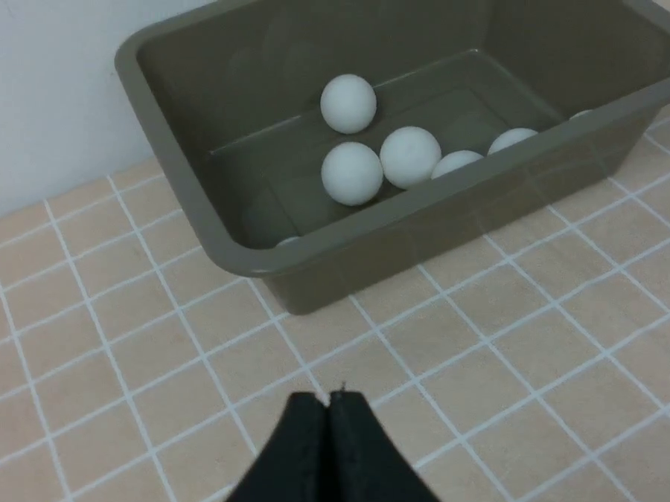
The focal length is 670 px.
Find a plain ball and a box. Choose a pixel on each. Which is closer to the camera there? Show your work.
Plain ball: at (348, 101), depth ~ 46.8 cm
Box: at (479, 68), depth ~ 52.8 cm
Depths: 46.8 < 52.8
Closer to the camera: plain ball
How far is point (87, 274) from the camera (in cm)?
44.2
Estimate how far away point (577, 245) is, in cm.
40.9
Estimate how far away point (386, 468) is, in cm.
8.9
